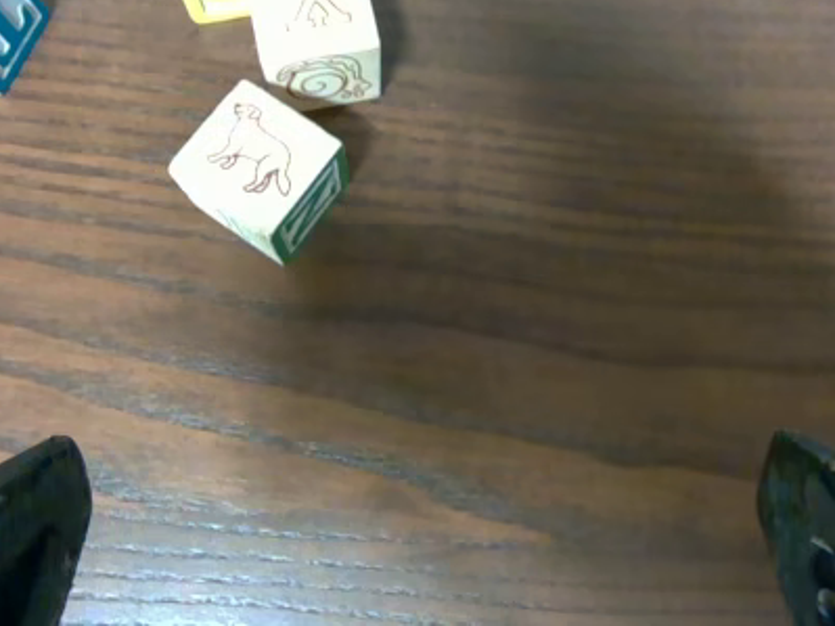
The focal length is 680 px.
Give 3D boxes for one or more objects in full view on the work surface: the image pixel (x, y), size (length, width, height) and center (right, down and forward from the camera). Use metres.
wooden alphabet block: [260, 168]; [0.033, 0.031, 0.030]; [-0.038, -0.032, 0.170] m

